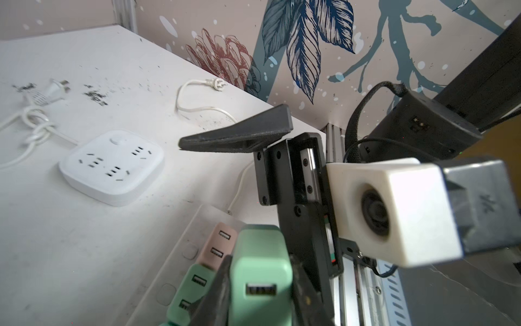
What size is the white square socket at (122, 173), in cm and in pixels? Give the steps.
Physical size ≈ 10.0 cm
Opposite edges: (90, 141), (142, 193)
Size in the image = √((142 - 90)² + (193 - 141)²) = 74 px
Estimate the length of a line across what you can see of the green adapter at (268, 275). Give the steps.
Physical size ≈ 2.5 cm
Opposite edges: (230, 275), (292, 276)
Size in the image = √((292 - 230)² + (276 - 275)²) = 62 px
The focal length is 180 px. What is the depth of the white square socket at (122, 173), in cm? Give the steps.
Distance from the camera = focal length × physical size / size in the image = 180 × 10.0 / 74 = 24.3 cm
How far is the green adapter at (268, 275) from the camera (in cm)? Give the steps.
Distance from the camera = focal length × physical size / size in the image = 180 × 2.5 / 62 = 7.3 cm
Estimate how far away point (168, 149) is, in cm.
32.9
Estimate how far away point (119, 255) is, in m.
0.212
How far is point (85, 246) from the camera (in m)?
0.206
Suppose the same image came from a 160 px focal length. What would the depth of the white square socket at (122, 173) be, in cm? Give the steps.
Distance from the camera = focal length × physical size / size in the image = 160 × 10.0 / 74 = 21.6 cm
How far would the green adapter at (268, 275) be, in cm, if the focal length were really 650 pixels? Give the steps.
Distance from the camera = focal length × physical size / size in the image = 650 × 2.5 / 62 = 26.2 cm
